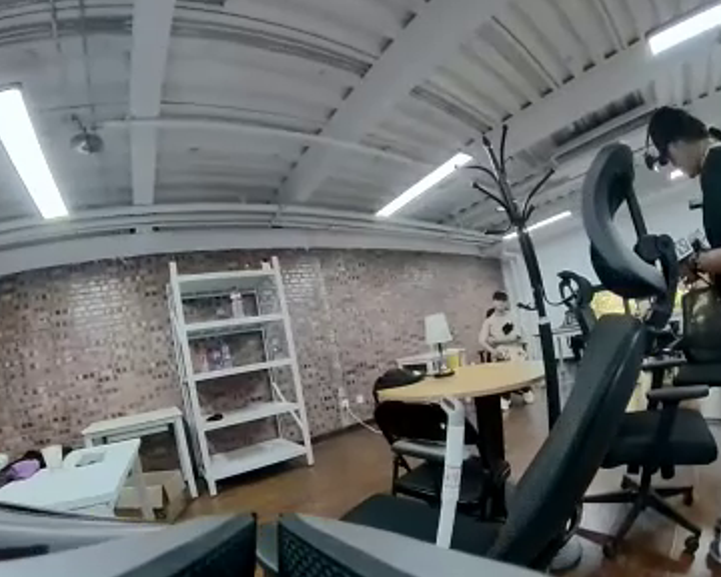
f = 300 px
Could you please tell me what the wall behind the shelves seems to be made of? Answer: It seems to be made of brick.
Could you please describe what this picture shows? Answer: It shows an indoor workspace with black office chairs, a round table holding a lamp, a white shelving unit, a coat rack and a couple of people in the room.
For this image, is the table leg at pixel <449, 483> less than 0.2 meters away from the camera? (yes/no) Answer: no
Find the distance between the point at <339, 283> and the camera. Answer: 3.99 meters
